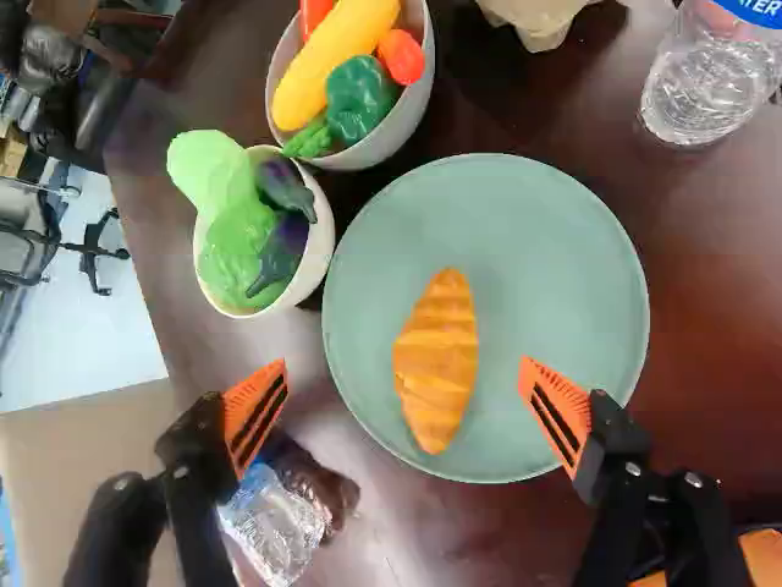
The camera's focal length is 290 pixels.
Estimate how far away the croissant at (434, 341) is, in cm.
22.0
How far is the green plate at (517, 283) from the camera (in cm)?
22.3
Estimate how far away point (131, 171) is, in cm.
52.0
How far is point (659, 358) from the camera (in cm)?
18.5
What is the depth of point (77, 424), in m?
0.499
